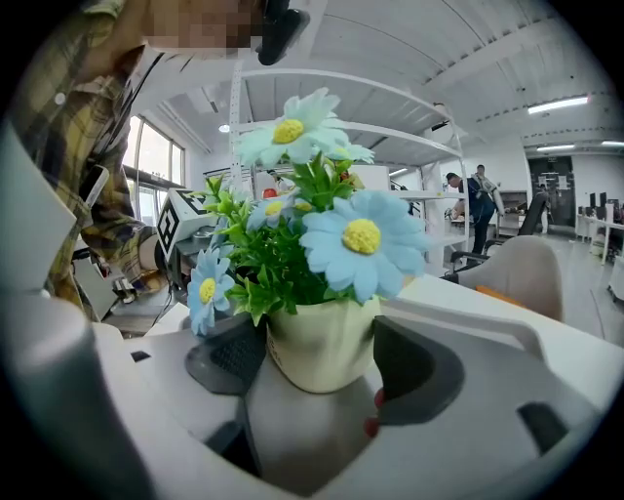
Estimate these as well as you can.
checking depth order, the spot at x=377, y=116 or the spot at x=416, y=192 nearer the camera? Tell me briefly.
The spot at x=416, y=192 is nearer.
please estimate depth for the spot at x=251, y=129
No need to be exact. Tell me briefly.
The spot at x=251, y=129 sits about 24 in away.
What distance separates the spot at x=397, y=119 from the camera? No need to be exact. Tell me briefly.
The spot at x=397, y=119 sits about 46 in away.
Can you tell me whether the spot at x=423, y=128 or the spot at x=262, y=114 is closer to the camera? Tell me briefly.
It's the spot at x=262, y=114.
